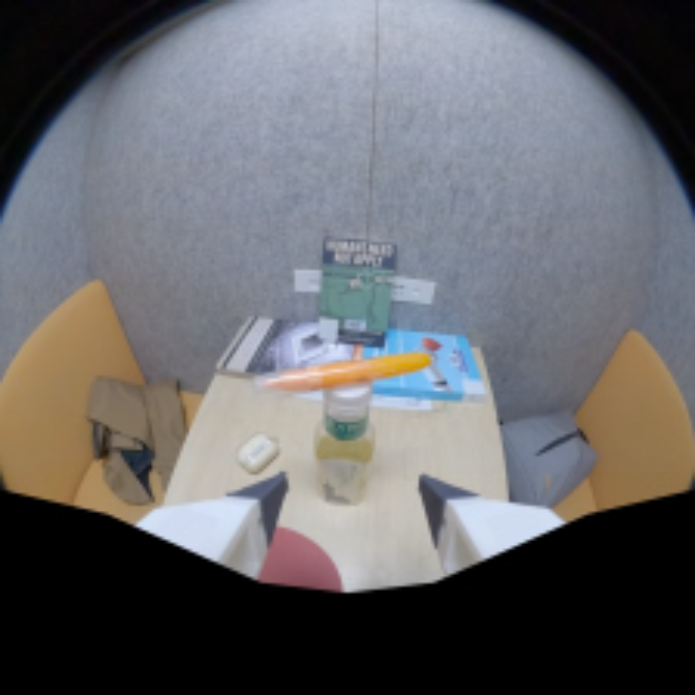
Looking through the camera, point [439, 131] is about three hundred forty-six millimetres away.
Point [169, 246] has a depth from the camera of five hundred thirty-three millimetres.
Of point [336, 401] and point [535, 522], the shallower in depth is point [535, 522].
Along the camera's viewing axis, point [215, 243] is five hundred twenty-five millimetres out.
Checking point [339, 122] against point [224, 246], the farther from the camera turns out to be point [224, 246].
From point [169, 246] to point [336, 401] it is six hundred twenty-two millimetres.
